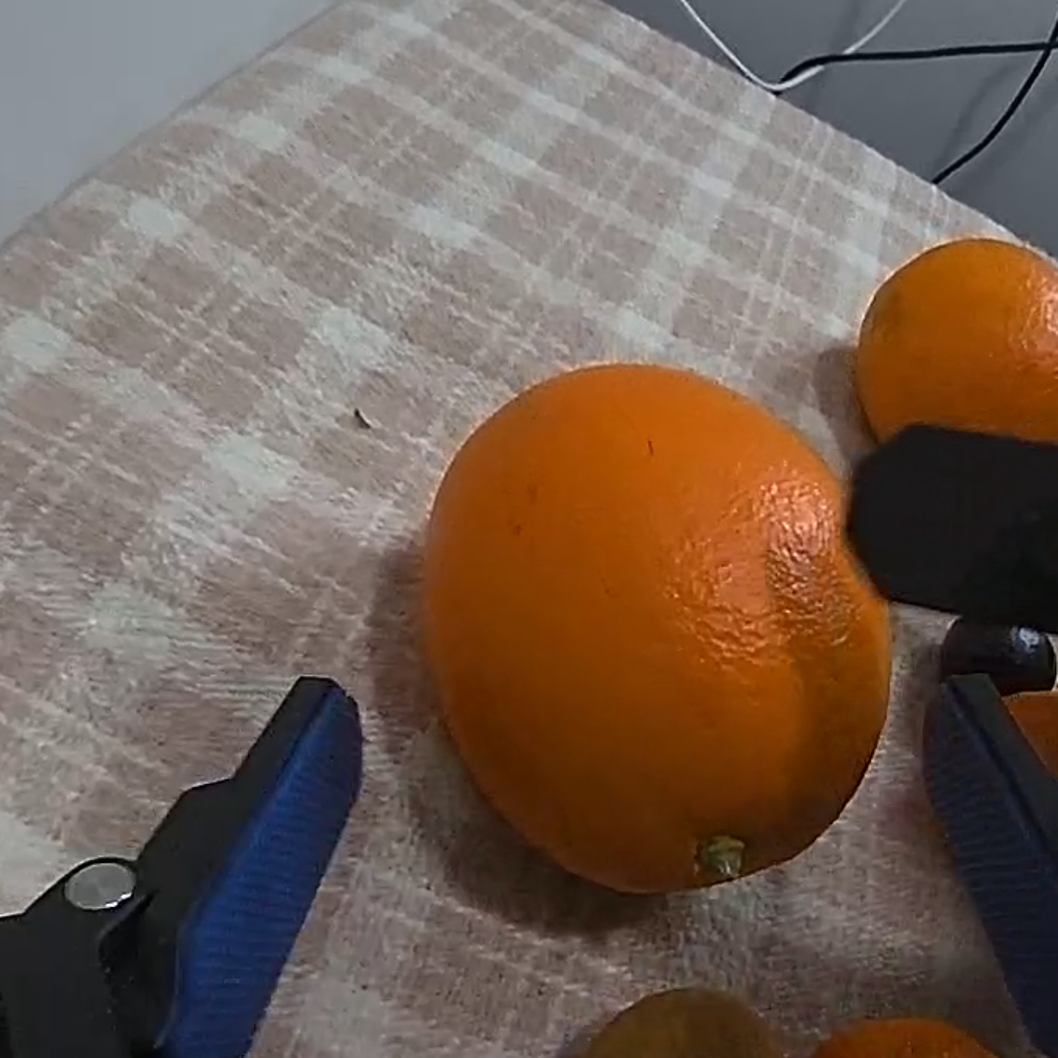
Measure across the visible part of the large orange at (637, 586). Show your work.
Physical span ≈ 6.8 cm
Endpoints: (567, 375), (734, 876)
Span in the image = √((734 - 567)² + (876 - 375)²) = 528 px
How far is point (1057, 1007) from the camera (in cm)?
7.0
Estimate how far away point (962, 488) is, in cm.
9.2
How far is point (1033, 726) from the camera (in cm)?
15.6
